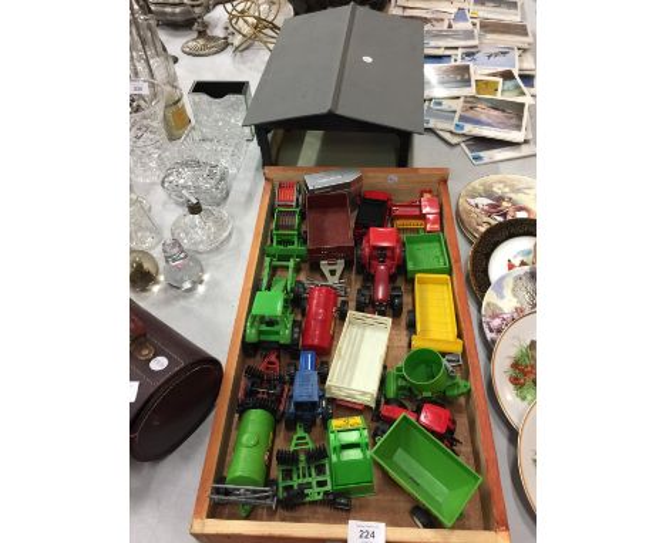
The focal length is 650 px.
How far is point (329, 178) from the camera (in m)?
1.171
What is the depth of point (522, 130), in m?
1.387
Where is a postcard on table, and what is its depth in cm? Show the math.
Location: (491, 118)
Opposite edges: (457, 114), (525, 122)
Apparent size = √((525 - 457)² + (122 - 114)²) = 68 px
True size ≈ 15.0 cm
Depth = focal length · true size / apparent size = 650 · 15.0 / 68 = 143.4 cm
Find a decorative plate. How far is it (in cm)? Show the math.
Location: (515, 368)
Opposite edges: (511, 424), (521, 317)
Apparent size = √((521 - 511)² + (424 - 317)²) = 107 px
True size ≈ 15.8 cm
Depth = focal length · true size / apparent size = 650 · 15.8 / 107 = 96.0 cm
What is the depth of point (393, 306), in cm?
104.8
